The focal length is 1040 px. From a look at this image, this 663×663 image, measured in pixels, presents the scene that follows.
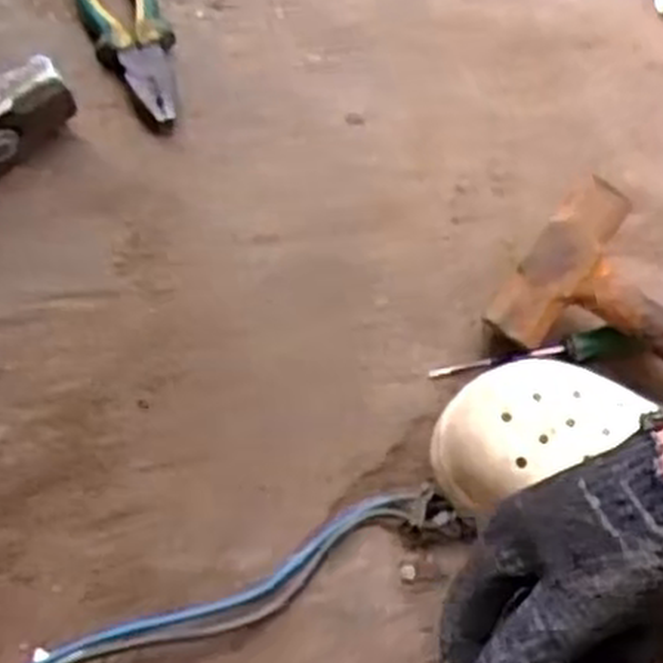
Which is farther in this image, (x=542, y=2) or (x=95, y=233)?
(x=542, y=2)

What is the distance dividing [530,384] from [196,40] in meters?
0.356

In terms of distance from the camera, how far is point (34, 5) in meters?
0.736

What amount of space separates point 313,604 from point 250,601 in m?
0.031

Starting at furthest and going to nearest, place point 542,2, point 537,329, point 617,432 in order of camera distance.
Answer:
point 542,2, point 537,329, point 617,432

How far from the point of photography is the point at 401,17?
0.746 m

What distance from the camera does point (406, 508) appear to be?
21.61 inches

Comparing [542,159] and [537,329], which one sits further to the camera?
[542,159]

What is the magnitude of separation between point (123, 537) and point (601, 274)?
0.951 ft

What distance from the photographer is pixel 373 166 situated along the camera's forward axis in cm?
66.9

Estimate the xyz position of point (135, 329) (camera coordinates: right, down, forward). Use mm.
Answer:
(-112, -1, 597)

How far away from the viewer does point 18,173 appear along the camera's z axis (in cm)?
65.0

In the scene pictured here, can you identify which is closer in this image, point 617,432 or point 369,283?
point 617,432

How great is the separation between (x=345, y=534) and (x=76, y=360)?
0.179 m

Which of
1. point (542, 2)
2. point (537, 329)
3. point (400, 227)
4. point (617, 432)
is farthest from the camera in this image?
point (542, 2)

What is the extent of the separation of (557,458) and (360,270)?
7.20 inches

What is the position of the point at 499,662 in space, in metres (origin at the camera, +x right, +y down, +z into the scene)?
(0.057, 0.112, 0.357)

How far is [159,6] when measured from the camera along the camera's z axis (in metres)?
0.739

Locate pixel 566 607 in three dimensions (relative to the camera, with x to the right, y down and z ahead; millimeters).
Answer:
(78, 91, 348)

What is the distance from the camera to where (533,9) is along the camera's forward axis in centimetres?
75.1

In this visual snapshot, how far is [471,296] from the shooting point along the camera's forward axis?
624 millimetres

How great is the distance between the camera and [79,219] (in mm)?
634

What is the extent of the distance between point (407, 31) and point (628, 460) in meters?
0.462
